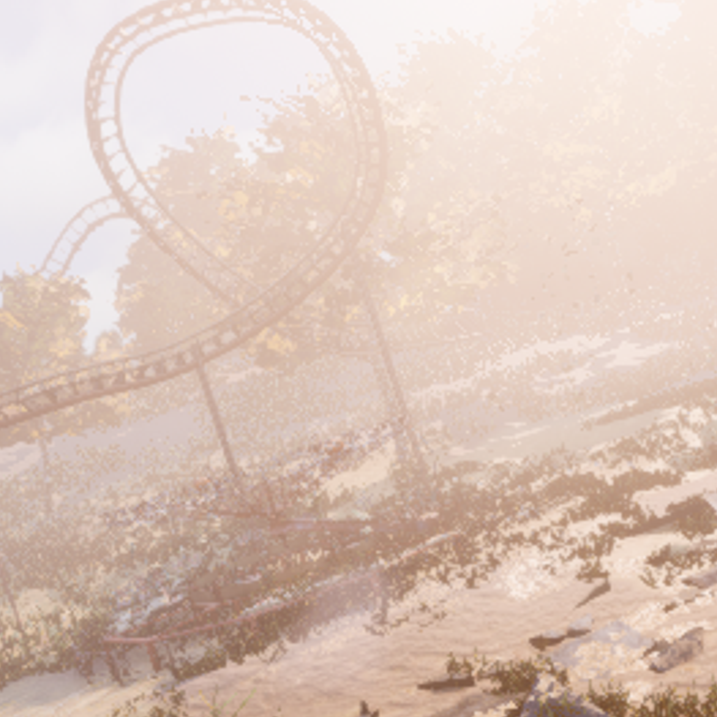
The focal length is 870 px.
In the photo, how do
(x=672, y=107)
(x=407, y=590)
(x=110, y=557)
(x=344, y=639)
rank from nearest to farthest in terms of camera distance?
(x=344, y=639) → (x=407, y=590) → (x=110, y=557) → (x=672, y=107)

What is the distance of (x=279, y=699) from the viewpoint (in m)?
16.2

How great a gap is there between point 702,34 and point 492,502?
5142 cm

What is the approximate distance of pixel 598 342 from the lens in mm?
68270

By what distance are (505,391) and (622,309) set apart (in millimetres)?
25365

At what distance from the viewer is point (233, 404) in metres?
79.3

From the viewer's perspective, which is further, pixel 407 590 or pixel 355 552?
pixel 355 552

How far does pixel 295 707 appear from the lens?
619 inches

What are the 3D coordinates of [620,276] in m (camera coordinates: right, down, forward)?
(23.09, -6.76, 76.68)

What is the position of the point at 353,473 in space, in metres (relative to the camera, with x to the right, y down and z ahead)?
(-0.22, 6.88, 50.20)

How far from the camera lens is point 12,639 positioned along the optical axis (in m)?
32.8

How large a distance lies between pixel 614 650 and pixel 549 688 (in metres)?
2.18

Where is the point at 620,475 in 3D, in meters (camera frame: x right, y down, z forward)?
(8.28, 3.81, 26.91)

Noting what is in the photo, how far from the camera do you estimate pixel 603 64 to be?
239ft

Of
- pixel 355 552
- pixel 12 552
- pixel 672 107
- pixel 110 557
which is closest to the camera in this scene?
pixel 355 552

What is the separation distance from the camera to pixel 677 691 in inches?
441

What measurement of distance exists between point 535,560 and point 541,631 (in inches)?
180

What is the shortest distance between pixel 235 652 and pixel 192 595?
552 centimetres

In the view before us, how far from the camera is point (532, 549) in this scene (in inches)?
833

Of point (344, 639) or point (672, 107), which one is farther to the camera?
point (672, 107)

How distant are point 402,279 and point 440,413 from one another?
14.4 meters

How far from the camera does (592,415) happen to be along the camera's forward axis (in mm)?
45097
